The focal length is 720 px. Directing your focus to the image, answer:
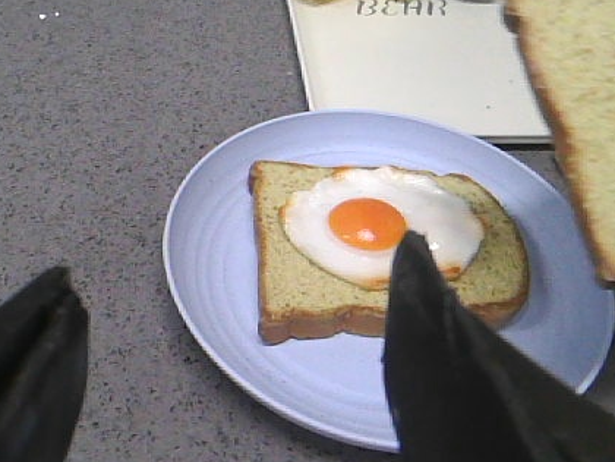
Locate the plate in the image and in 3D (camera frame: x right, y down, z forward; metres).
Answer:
(221, 267), at (-0.046, 0.019, 0.383)

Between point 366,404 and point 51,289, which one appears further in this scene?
point 366,404

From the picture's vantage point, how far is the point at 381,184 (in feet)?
1.328

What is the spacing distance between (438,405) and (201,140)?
1.272 feet

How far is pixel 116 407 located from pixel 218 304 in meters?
0.069

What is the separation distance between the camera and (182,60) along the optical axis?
1.756 feet

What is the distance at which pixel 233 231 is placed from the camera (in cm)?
40.1

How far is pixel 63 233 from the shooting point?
1.311 feet

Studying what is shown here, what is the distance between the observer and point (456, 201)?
1.321 feet

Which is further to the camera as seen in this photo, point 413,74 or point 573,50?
point 413,74

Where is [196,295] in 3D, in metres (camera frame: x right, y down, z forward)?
(-0.055, 0.032, 0.358)

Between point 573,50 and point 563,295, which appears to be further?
point 563,295

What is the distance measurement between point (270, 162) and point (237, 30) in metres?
0.198

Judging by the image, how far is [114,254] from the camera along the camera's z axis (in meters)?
0.393

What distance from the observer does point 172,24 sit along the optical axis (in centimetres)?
57.2

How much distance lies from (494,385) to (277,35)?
518 millimetres

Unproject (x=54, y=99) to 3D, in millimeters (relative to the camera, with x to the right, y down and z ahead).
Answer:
(-177, -92, 487)

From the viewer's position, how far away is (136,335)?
358 millimetres
